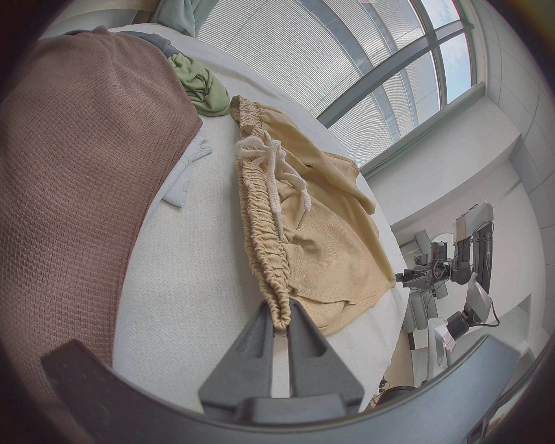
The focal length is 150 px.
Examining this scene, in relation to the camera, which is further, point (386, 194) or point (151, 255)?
point (386, 194)

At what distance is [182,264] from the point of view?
0.080m

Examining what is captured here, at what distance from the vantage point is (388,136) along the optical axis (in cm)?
142.1

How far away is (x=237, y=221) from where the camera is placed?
0.413 feet

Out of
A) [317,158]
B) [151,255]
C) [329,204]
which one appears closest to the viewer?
[151,255]

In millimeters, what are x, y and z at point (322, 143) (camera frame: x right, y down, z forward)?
(184, -325, 554)

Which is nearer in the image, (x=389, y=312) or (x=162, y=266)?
(x=162, y=266)

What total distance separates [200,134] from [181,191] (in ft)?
0.292

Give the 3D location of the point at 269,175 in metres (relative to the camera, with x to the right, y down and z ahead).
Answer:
(-0.007, -0.040, 0.124)

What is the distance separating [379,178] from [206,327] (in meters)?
2.325

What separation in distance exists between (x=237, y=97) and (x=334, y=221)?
25.1cm

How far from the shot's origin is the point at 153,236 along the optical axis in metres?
0.075

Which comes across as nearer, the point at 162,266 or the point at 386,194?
the point at 162,266

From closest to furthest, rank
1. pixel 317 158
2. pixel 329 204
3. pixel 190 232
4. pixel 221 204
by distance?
pixel 190 232
pixel 221 204
pixel 317 158
pixel 329 204

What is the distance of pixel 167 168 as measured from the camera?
0.084 metres

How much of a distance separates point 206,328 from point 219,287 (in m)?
0.027

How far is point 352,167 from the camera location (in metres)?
0.428

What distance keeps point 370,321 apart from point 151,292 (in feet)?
0.929

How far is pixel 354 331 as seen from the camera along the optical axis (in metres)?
0.153

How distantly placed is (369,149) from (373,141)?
120 mm

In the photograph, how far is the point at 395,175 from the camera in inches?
63.27

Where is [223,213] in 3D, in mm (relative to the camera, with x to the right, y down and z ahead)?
(-45, -8, 119)

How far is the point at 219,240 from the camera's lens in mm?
106
